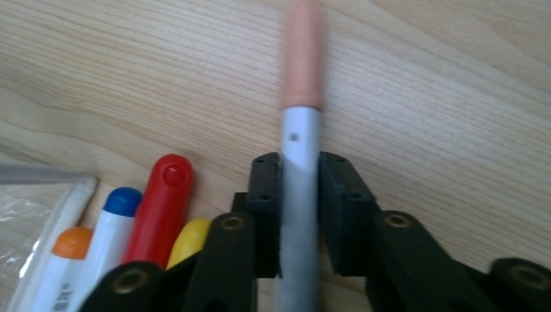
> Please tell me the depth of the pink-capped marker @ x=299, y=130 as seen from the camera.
Maybe 8.9 centimetres.
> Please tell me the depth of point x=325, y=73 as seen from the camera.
Maybe 11.9 centimetres.
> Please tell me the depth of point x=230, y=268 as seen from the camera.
Maybe 5.5 centimetres.
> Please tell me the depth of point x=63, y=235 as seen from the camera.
Maybe 10.9 centimetres.
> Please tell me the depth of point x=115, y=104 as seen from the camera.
Maybe 12.9 centimetres.
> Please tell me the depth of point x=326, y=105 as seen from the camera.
Maybe 11.7 centimetres.
